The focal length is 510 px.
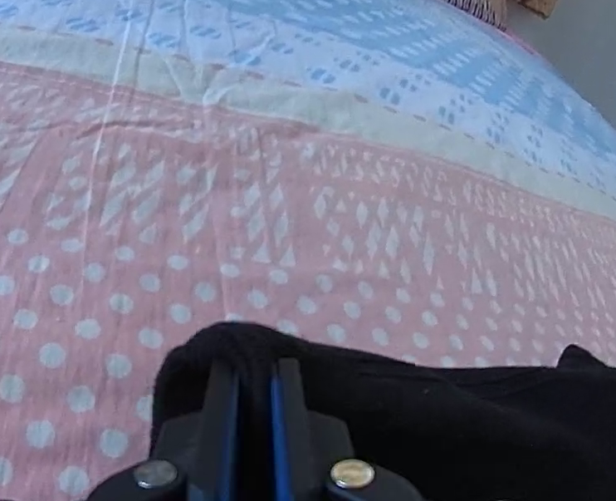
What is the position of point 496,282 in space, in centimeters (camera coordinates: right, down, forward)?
(12.6, 2.1, 32.2)

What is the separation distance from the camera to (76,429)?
14.7cm

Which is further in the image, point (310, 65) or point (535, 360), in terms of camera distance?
point (310, 65)

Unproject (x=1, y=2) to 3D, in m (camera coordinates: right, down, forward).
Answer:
(-0.256, -0.215, 0.338)

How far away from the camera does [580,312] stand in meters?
0.350

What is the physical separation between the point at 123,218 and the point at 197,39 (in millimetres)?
255

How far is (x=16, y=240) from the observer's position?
7.41 inches

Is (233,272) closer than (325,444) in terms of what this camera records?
No

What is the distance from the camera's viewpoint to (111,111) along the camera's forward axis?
0.284 m

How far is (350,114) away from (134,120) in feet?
0.628

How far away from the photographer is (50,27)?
334 mm

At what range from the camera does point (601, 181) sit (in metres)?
0.640

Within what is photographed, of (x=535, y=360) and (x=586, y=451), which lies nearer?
(x=586, y=451)

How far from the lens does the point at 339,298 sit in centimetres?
24.8

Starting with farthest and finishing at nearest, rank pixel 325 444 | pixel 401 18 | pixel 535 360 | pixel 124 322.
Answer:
pixel 401 18 > pixel 535 360 > pixel 124 322 > pixel 325 444

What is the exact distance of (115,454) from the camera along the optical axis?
0.485 feet

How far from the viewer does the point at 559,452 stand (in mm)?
198

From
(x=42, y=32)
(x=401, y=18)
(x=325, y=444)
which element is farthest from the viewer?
(x=401, y=18)

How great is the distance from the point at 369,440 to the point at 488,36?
52.27 inches

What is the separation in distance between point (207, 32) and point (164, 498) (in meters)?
0.442

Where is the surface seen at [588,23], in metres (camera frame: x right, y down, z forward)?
(1.352, -1.050, 1.966)

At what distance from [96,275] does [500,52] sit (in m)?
1.141

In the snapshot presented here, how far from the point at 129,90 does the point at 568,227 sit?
40.9 centimetres
